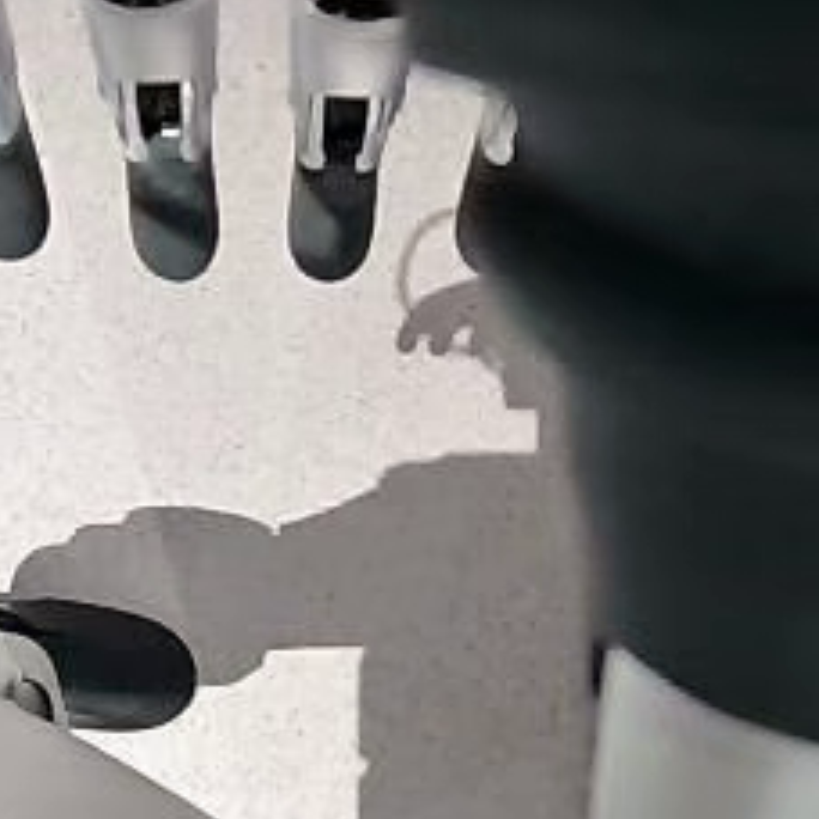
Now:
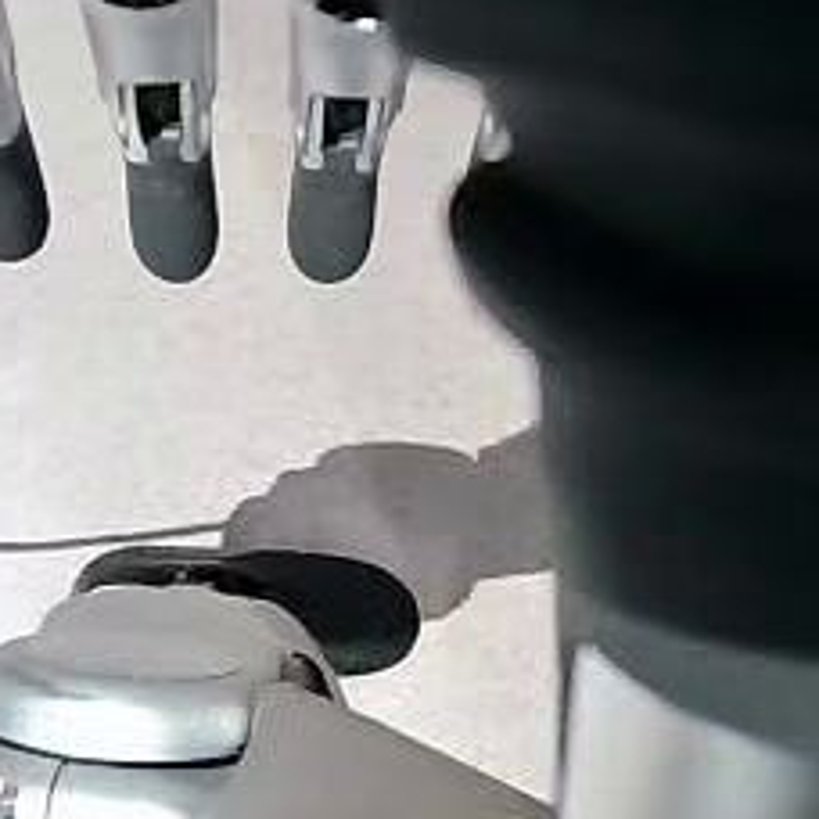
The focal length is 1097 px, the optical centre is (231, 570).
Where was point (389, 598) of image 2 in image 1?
[167, 656]
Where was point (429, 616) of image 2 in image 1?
[209, 678]
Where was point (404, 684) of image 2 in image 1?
[173, 741]
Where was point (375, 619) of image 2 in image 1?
[149, 676]
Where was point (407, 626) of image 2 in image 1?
[183, 686]
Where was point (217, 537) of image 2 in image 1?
[2, 581]
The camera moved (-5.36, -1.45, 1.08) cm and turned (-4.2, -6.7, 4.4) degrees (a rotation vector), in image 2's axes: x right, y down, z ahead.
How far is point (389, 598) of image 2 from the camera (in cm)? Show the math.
Match in image 1: (167, 656)
Lens distortion: small
Corrected for the turn = (167, 656) rotated by (4.2, 6.7, -4.4) degrees = (299, 575)
Shift in x = 299 − 389 = -90 px
Pixels from centre = 299 − 231 = 68 px
Depth = (focal length × move right − pixels from centre × move ahead) / shift = (1097 × (-5.36) − 68 × 1.08) / (-90) = (-5879.92 − 73.44) / (-90) = -5953.36 / (-90) = 66.1 cm
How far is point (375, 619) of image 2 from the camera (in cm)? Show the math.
Match in image 1: (149, 676)
Lens distortion: small
Corrected for the turn = (149, 676) rotated by (4.2, 6.7, -4.4) degrees = (283, 596)
Shift in x = 283 − 375 = -92 px
Pixels from centre = 283 − 231 = 52 px
Depth = (focal length × move right − pixels from centre × move ahead) / shift = (1097 × (-5.36) − 52 × 1.08) / (-92) = (-5879.92 − 56.16) / (-92) = -5936.08 / (-92) = 64.5 cm
